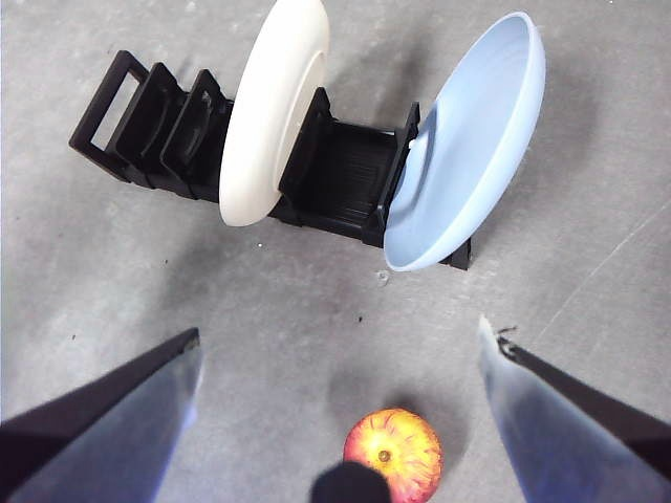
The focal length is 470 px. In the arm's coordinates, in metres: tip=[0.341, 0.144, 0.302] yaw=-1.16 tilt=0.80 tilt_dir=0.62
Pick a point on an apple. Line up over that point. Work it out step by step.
Apple: at (392, 440)
Where the gripper would land: (408, 411)
Gap right in the image ≈ -0.012 m
Gap up in the image ≈ -0.020 m
Image right, in the arm's axes = (cos(yaw), sin(yaw)) = (cos(-1.16), sin(-1.16)) = (0.399, -0.917)
Image up, in the arm's axes = (-sin(yaw), cos(yaw)) = (0.917, 0.399)
Move = gap right × image right + gap up × image up = -0.012 × (0.399, -0.917) + (-0.020) × (0.917, 0.399) = (-0.023, 0.003) m
Target = tip + move = (0.341, 0.144) + (-0.023, 0.003) = (0.318, 0.147) m
Length of the move = √((-0.023)² + 0.003²) = 0.023 m
Lined up to begin with (within 0.02 m)? 0.023 ≥ 0.02, so no
